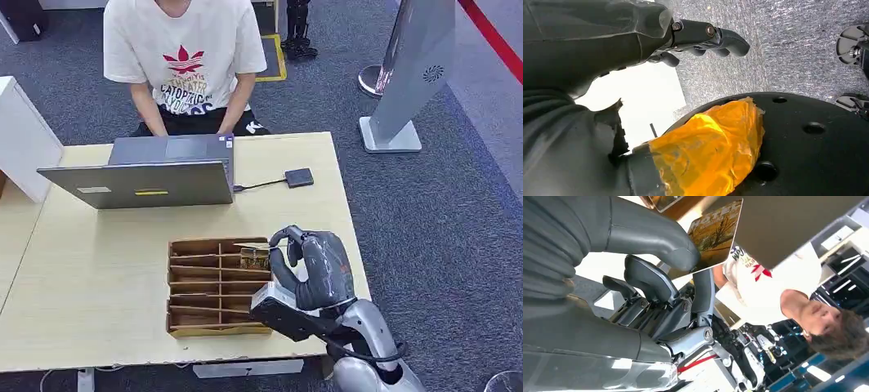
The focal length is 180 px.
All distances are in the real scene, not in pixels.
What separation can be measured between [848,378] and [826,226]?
12.906 ft

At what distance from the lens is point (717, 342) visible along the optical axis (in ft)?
6.309

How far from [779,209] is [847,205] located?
9.9cm

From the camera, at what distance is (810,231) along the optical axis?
0.922 ft

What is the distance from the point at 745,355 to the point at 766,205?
180.8cm

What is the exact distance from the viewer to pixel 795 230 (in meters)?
0.294

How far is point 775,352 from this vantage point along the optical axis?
3.950 metres

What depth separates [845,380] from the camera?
2.996 m

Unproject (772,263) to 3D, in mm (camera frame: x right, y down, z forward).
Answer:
(124, -52, 290)

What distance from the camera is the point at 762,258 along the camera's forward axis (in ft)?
0.992

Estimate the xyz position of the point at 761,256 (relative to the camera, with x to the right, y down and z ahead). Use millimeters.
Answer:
(113, -67, 304)

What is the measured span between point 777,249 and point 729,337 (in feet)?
5.874

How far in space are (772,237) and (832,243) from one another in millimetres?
2679

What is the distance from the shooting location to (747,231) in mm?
338

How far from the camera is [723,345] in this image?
192.4cm

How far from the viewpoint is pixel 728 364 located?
5.743 ft

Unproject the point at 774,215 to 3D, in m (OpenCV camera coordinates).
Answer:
(0.145, -0.148, 0.326)

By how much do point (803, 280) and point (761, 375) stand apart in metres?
1.392
